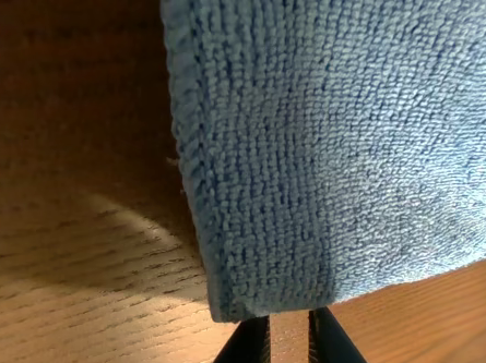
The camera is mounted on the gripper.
- Looking at the image, how far left or right of the fingertips is the cloth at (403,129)?
- Right 25 millimetres
